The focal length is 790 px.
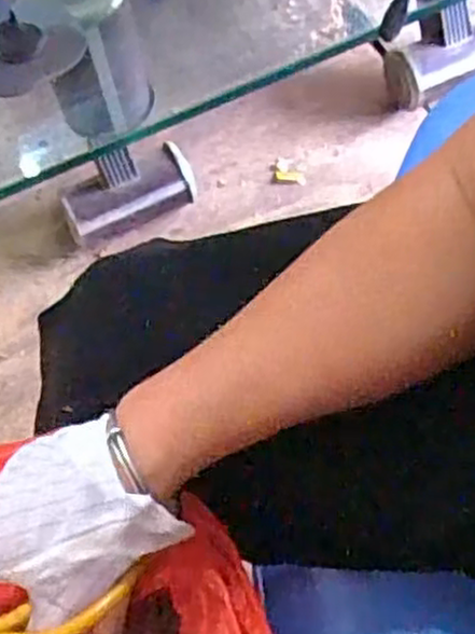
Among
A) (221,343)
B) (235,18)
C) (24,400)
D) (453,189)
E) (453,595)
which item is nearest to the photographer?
(453,189)

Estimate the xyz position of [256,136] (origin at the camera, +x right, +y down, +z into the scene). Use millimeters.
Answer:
(26, -243, 1049)

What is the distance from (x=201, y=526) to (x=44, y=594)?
0.298ft

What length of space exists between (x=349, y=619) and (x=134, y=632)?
0.135 m

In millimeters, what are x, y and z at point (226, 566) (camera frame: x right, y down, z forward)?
(-6, 136, 444)

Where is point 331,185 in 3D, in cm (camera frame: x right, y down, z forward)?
(12.2, -17.1, 102.4)

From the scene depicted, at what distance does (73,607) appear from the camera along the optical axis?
0.399 meters

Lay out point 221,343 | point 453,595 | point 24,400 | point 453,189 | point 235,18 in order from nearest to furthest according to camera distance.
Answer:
point 453,189
point 221,343
point 453,595
point 24,400
point 235,18

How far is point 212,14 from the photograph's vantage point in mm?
1151

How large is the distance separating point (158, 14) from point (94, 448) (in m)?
0.764

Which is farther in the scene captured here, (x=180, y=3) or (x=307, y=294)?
(x=180, y=3)

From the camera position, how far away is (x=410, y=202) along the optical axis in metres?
0.391

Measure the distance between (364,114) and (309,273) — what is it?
2.244ft

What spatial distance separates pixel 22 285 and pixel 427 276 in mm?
708

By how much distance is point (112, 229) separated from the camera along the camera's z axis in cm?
99.4

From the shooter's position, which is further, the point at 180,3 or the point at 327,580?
the point at 180,3

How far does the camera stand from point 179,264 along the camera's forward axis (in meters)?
0.489

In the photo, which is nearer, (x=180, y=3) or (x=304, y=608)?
(x=304, y=608)

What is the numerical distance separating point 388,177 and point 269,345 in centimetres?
66.8

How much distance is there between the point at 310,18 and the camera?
3.682ft

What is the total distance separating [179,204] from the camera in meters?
0.997

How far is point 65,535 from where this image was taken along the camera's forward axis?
391mm

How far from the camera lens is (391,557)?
1.694 feet
